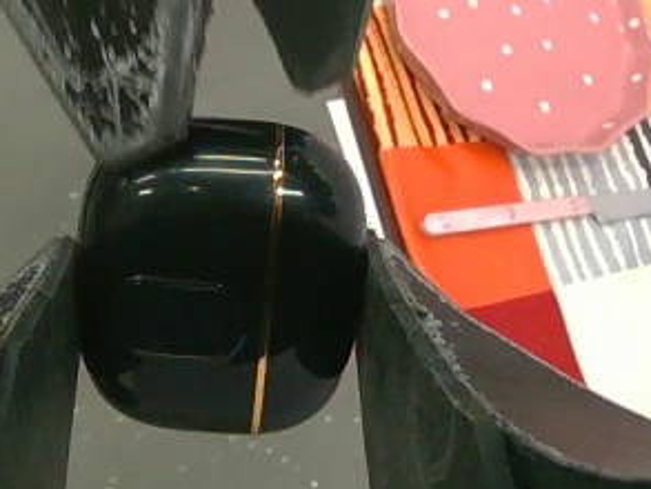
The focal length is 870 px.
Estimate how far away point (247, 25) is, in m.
0.48
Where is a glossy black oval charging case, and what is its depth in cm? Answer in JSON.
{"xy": [218, 265], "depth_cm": 12.6}
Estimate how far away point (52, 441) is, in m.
0.11
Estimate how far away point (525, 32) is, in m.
0.54
